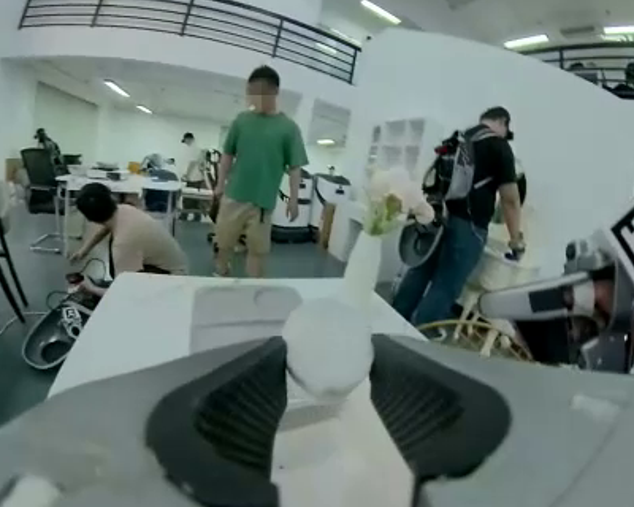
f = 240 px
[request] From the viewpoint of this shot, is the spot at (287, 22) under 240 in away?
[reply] Yes.
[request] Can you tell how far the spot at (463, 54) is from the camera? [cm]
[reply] About 169.3 cm.
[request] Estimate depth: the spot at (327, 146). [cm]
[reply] About 470.3 cm.
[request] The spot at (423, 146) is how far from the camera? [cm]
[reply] About 215.6 cm.
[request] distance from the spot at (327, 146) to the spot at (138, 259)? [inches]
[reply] About 172.7 in.
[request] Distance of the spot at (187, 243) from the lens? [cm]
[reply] About 262.4 cm.
